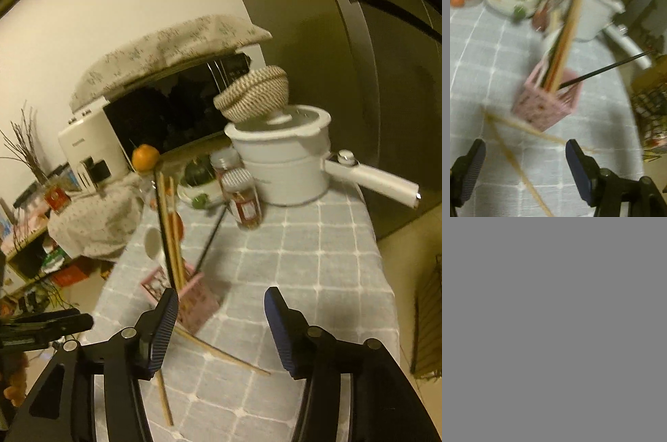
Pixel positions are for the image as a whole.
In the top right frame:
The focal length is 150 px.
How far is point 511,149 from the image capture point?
23.4 cm

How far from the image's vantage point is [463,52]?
252mm

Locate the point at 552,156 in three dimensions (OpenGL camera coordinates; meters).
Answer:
(-0.008, -0.086, -0.265)

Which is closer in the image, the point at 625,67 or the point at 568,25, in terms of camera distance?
the point at 568,25

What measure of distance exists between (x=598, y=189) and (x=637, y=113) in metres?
0.669

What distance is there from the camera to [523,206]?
204 millimetres

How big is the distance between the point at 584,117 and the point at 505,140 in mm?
182

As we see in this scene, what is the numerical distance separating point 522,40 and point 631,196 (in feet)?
1.228

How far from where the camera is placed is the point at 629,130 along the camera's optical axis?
1.331 feet

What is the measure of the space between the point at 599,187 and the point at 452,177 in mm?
79

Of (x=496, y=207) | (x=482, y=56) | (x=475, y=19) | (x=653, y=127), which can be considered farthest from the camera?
(x=653, y=127)

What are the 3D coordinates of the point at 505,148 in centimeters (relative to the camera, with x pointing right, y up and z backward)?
(-8.3, -6.5, -22.9)

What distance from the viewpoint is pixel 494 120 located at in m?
0.238

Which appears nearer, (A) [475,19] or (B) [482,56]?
(B) [482,56]

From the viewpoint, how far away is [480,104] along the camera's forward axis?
237 millimetres

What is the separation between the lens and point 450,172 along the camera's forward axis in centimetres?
6.2

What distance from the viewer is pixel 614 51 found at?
605mm
